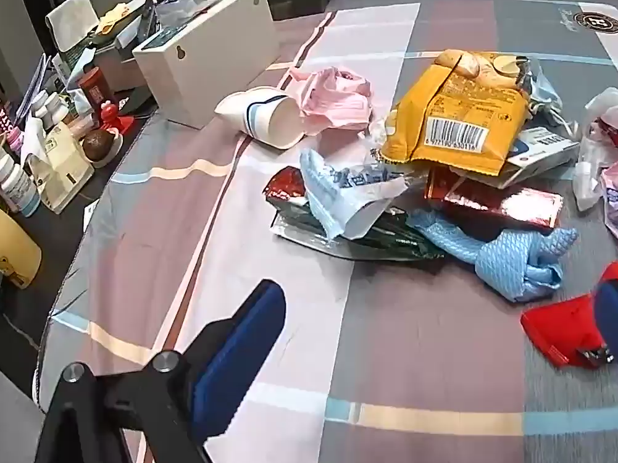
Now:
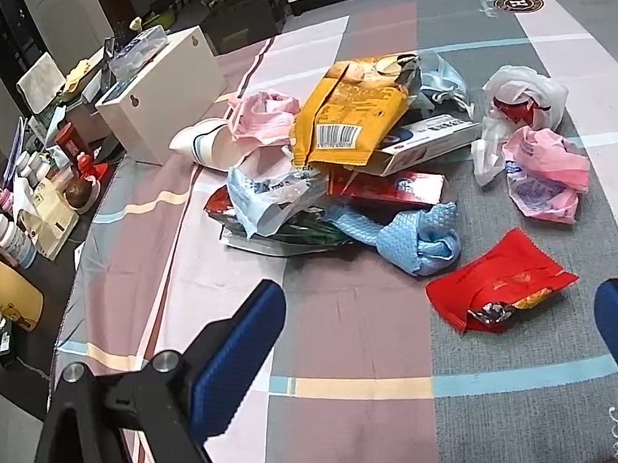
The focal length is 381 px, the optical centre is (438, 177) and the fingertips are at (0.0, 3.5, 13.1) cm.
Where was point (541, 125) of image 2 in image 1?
out of view
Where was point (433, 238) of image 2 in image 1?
[541, 263]
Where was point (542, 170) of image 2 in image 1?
out of view
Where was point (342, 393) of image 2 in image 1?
[416, 425]
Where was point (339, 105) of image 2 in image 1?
[454, 99]
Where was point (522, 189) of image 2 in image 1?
out of view
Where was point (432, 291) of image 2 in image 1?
[530, 321]
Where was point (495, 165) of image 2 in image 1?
[594, 190]
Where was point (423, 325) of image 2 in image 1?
[515, 355]
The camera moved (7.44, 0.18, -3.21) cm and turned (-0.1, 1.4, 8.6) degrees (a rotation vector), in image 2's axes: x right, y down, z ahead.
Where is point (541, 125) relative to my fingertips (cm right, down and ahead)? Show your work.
Same point in image 1: out of view, so can't triangulate
Estimated depth ~ 34.7 cm
Right of the camera ~ 9.6 cm
Down from the camera ~ -4.8 cm
Offset = (right, down, depth) - fingertips = (9.6, -4.8, 34.7) - (0.0, 3.5, 13.1) = (9.6, -8.3, 21.6) cm
Between the fingers? no
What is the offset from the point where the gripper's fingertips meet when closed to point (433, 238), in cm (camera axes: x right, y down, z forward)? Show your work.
Same point in image 1: (541, 263)
Lens distortion: small
With the camera's turn undone = (541, 263) rotated by (0.1, -1.4, -8.6) degrees = (543, 246)
Disparity in x = 543 - 433 = 110 px
Pixels from centre = 543 - 438 = 105 px
Depth = (focal length * move right - pixels from centre * move ahead) / disparity = (381 * 7.44 - 105 * (-3.21)) / 110 = (2834.64 - (-337.05)) / 110 = 3171.69 / 110 = 28.8 cm
Right of the camera = (x - centre x) * depth / focal length = (433 - 438) * 28.8 / 381 = -0.4 cm
Down from the camera = (y - centre y) * depth / focal length = (238 - 177) * 28.8 / 381 = 4.6 cm
Offset = (right, down, depth) - fingertips = (-0.4, 4.6, 28.8) - (0.0, 3.5, 13.1) = (-0.4, 1.1, 15.7) cm
Between the fingers? no
